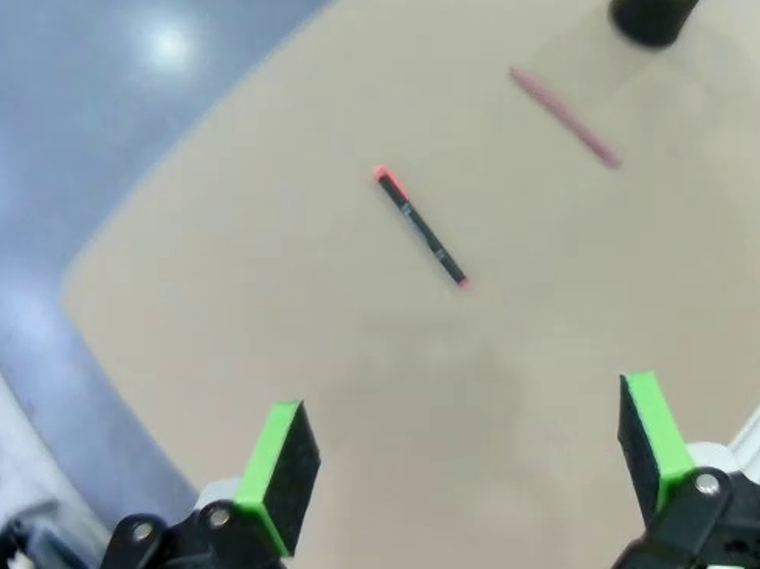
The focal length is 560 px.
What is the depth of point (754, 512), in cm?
8.8
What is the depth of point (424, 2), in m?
0.56
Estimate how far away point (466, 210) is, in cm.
51.5
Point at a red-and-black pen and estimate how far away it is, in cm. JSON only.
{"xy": [383, 177], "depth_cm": 51.2}
